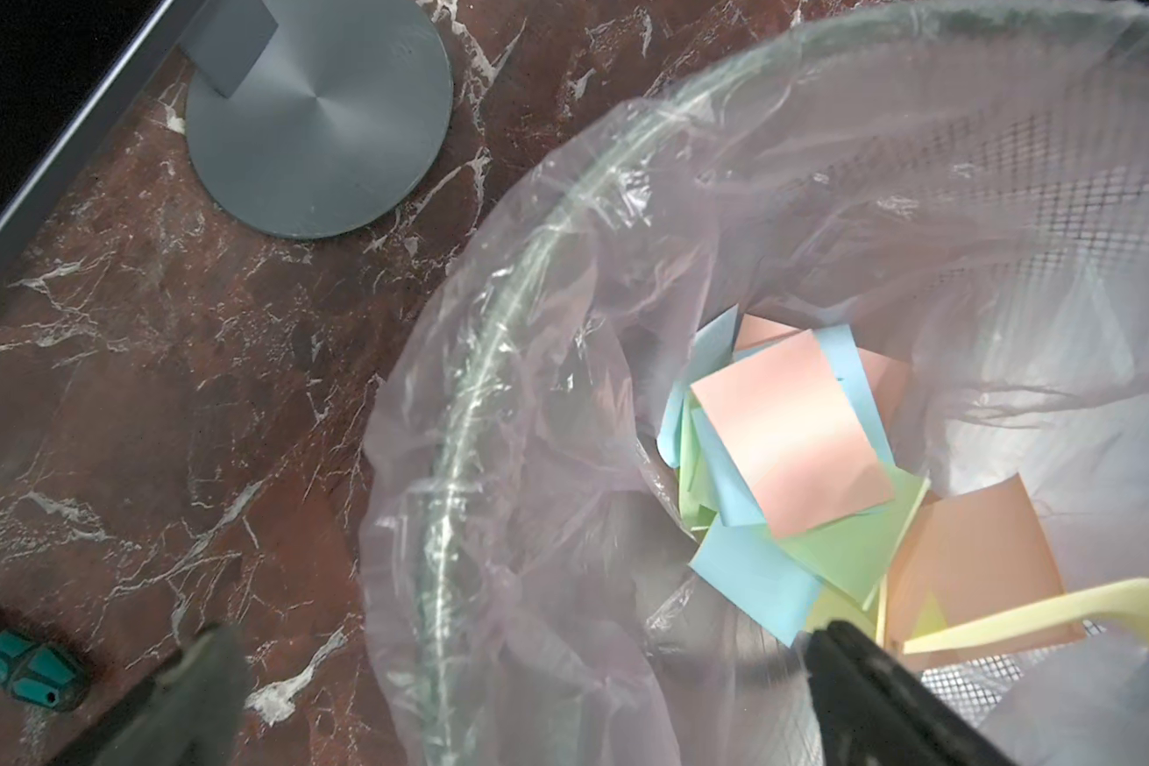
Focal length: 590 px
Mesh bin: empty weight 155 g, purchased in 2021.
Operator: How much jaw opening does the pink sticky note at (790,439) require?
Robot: 5.4 centimeters
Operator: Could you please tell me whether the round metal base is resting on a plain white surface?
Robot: No, the round metal base is resting on a reddish-brown, marble-patterned surface.
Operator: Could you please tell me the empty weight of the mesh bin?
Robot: 155 g
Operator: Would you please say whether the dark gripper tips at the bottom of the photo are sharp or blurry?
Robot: They are blurry.
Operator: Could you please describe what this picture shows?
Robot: A wrist or gripper camera looks down at a mesh bin with a translucent liner holding a pile of pastel paper notes, beside a round metal stand base on a reddish-brown marbled surface.
